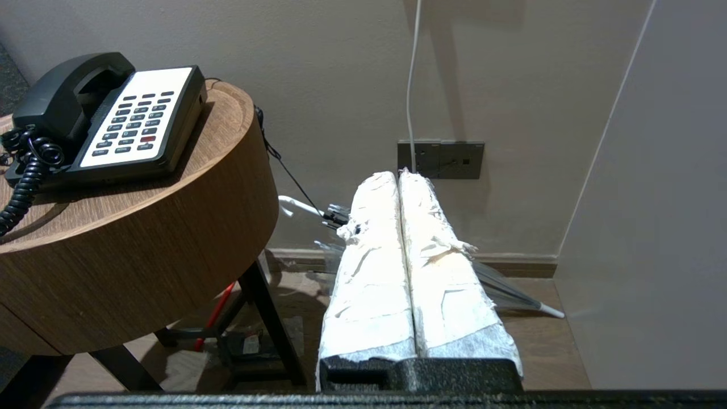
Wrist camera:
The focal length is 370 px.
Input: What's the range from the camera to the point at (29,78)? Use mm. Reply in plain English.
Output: The estimated depth of the point at (29,78) from the camera is 723 mm.
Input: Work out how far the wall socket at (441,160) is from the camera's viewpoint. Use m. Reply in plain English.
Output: The estimated depth of the wall socket at (441,160) from the camera is 0.769 m.
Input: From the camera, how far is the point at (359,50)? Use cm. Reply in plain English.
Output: Along the camera's viewing axis, the point at (359,50) is 63.7 cm out.
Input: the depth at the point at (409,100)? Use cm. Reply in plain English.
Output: The camera is separated from the point at (409,100) by 69.2 cm.
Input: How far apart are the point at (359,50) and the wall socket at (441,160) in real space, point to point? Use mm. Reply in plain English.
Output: distance from the point at (359,50) to the wall socket at (441,160) is roughly 277 mm
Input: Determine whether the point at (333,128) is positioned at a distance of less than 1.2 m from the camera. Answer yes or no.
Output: Yes
